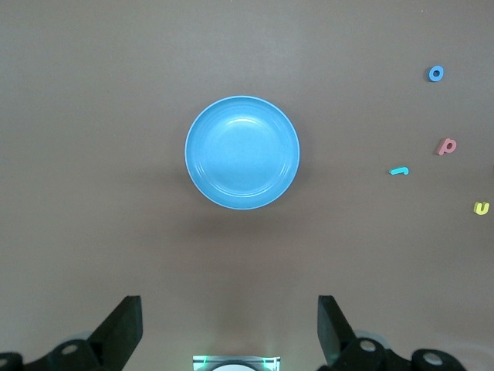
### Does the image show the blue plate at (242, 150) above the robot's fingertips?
Yes.

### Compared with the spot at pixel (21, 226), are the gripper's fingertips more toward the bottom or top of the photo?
The gripper's fingertips are nearer the bottom of the photo than the spot at pixel (21, 226).

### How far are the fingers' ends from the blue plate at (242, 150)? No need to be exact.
My estimate: 392 millimeters.

